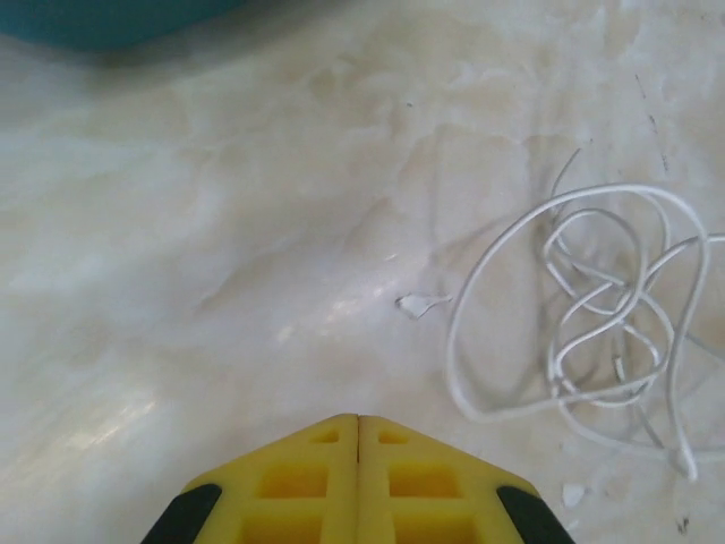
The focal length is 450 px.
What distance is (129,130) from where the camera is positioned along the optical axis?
0.107 meters

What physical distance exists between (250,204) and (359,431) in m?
0.063

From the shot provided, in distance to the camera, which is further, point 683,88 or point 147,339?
point 683,88

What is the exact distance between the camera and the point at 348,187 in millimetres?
122

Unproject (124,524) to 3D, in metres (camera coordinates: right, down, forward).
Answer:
(-0.049, 0.053, 0.094)

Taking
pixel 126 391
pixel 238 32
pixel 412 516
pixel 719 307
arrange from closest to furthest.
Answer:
pixel 412 516 < pixel 126 391 < pixel 238 32 < pixel 719 307

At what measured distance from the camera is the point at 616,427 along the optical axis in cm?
13.6

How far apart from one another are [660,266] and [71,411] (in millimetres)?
179

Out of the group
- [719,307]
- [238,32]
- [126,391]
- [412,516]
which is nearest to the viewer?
[412,516]

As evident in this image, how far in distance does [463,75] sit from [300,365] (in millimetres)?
102

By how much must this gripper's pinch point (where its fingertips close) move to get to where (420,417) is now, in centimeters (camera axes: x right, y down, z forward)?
(1.7, 0.3, 2.4)

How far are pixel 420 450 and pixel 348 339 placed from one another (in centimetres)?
4.5

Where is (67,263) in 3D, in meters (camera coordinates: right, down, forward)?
(-0.064, -0.003, 0.099)

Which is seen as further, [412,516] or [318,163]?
[318,163]

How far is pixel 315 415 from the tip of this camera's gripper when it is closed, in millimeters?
19

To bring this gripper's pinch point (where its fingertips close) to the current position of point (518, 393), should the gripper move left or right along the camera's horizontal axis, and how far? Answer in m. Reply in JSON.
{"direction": "right", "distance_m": 0.046}

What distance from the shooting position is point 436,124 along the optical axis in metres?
0.134

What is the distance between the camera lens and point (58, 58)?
10.5cm

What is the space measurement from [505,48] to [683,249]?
95 mm

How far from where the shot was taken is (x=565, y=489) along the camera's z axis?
127 mm

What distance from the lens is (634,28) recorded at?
0.167m

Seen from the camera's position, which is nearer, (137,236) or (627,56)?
(137,236)

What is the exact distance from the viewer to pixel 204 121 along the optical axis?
0.113 meters

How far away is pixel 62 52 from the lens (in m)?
0.105

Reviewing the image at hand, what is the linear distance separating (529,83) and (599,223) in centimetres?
5.2

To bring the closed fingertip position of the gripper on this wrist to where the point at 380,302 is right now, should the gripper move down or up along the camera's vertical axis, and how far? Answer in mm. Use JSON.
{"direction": "up", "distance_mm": 27}

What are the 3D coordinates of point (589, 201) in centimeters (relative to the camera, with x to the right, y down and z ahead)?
(7.8, -2.5, 14.7)
